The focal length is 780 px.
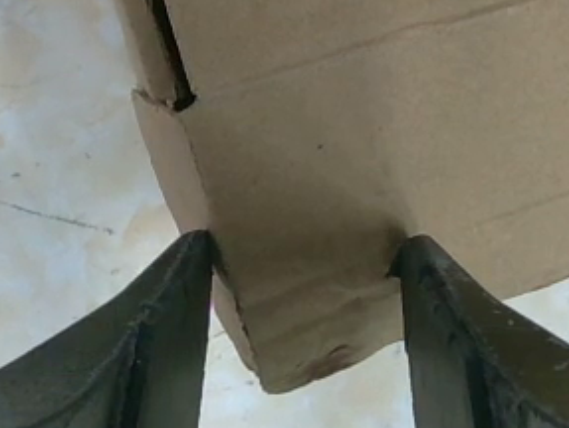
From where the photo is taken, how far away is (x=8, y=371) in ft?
0.29

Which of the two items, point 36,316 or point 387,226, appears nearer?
point 387,226

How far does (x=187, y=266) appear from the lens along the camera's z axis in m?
0.13

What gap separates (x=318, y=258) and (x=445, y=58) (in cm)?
4.5

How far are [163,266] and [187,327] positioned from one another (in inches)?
0.46

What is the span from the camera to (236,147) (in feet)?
0.46

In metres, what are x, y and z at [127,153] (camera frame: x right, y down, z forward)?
(-0.043, -0.017, 0.212)

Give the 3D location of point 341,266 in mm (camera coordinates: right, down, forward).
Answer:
(11, 10, 150)

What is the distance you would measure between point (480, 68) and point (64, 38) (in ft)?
0.36

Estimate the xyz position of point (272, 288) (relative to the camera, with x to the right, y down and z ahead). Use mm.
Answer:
(-2, 14, 149)

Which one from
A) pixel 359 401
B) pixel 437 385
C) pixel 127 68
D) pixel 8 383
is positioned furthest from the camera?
pixel 359 401

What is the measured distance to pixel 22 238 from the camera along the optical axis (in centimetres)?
21.1

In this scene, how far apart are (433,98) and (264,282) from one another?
0.155ft

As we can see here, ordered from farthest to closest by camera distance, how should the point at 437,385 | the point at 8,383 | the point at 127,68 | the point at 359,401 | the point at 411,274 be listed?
1. the point at 359,401
2. the point at 127,68
3. the point at 411,274
4. the point at 437,385
5. the point at 8,383

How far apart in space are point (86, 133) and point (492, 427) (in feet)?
0.50

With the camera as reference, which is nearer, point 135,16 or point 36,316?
point 135,16

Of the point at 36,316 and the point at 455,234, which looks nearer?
the point at 455,234

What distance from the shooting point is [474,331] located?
98 mm

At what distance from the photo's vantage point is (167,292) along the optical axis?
0.12m

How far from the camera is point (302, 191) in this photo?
144mm

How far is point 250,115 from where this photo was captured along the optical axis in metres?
0.14

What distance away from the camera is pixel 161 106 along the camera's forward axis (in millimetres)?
146
